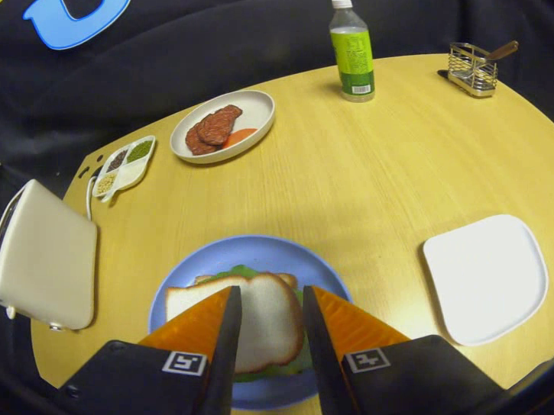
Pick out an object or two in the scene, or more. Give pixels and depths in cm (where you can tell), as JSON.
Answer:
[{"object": "top bread slice", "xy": [266, 319]}, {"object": "blue plate", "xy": [251, 253], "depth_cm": 26.0}]

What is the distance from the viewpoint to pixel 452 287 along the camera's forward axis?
0.608 feet

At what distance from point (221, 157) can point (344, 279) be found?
0.271 metres

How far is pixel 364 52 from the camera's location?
29.6 centimetres

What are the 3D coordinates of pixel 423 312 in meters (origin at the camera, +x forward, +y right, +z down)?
(0.187, 0.138, 0.115)

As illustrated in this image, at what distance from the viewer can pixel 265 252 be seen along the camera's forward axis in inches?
10.10

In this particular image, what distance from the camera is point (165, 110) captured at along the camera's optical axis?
0.593m

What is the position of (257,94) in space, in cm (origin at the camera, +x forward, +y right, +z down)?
(44.1, -3.7, -25.1)

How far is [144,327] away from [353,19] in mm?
568

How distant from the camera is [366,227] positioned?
0.852 ft

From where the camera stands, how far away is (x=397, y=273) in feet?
0.719

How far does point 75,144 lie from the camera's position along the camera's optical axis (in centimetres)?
60.7

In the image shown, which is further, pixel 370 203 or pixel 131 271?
pixel 131 271

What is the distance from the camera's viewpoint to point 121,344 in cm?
7.1

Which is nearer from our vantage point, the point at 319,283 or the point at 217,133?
the point at 319,283

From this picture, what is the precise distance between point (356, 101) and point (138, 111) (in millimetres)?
567

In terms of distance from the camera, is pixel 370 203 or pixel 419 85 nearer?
pixel 370 203

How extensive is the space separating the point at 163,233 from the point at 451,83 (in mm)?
638
